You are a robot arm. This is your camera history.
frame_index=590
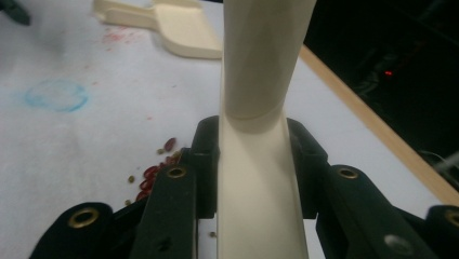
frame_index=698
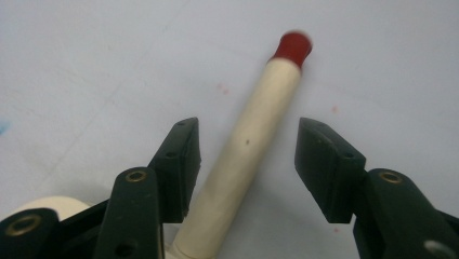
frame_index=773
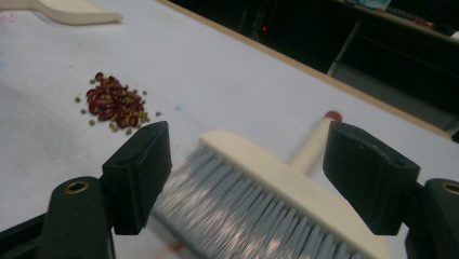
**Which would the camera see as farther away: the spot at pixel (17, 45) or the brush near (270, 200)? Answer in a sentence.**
Of the pair the spot at pixel (17, 45) and the brush near (270, 200), the one farther out is the spot at pixel (17, 45).

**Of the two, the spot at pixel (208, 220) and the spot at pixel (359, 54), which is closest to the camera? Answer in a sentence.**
Comparing how far the spot at pixel (208, 220) and the spot at pixel (359, 54) are from the camera, the nearer is the spot at pixel (208, 220).

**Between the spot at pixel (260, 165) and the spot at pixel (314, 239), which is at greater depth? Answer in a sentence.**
Out of the spot at pixel (260, 165) and the spot at pixel (314, 239), the one further from the camera is the spot at pixel (260, 165).

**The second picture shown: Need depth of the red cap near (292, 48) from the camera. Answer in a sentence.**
The range from the camera to the red cap near (292, 48) is 145 mm.

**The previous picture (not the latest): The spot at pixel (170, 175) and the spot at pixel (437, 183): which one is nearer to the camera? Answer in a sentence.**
In the depth comparison of the spot at pixel (170, 175) and the spot at pixel (437, 183), the closer one is the spot at pixel (170, 175).

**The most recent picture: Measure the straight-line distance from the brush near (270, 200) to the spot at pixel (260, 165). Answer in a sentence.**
A straight line from the brush near (270, 200) to the spot at pixel (260, 165) would be 31 mm long.

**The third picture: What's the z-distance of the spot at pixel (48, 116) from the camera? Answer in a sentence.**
The spot at pixel (48, 116) lies at roughly 206 mm from the camera.

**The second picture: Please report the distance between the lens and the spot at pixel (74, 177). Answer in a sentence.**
The camera is separated from the spot at pixel (74, 177) by 130 mm.

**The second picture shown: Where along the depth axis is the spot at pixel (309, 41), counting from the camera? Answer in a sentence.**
The distance between the lens and the spot at pixel (309, 41) is 150 mm.

